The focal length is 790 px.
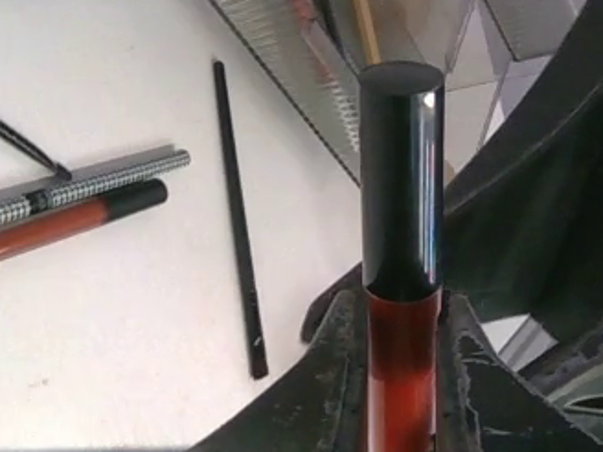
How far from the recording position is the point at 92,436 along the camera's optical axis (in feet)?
1.183

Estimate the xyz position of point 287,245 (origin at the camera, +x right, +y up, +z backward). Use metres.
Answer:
(-0.006, -0.011, -0.479)

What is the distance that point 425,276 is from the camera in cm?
12.8

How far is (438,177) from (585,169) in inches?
3.69

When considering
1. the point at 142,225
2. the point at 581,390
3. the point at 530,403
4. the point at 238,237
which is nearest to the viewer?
the point at 530,403

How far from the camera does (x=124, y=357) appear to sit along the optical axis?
37.8 centimetres

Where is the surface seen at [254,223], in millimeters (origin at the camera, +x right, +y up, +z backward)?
(-25, 2, -457)

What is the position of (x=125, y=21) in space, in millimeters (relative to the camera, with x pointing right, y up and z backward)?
(-84, 100, -401)

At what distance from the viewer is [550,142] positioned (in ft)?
0.607

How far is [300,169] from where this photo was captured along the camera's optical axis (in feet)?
1.623

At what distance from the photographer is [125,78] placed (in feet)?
1.301

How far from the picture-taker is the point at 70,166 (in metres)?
0.367

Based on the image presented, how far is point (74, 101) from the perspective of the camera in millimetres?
373

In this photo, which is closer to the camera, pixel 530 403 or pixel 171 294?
pixel 530 403

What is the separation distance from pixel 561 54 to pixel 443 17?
1.223 ft

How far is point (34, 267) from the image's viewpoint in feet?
1.141

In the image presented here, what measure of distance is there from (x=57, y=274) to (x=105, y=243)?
0.094 feet

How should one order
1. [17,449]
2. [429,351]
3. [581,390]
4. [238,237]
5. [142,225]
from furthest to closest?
[238,237]
[142,225]
[17,449]
[581,390]
[429,351]

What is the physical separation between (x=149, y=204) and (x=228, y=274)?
0.229ft

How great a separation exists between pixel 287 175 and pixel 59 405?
196 millimetres

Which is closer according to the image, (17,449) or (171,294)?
(17,449)

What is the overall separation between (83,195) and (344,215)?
0.678 feet
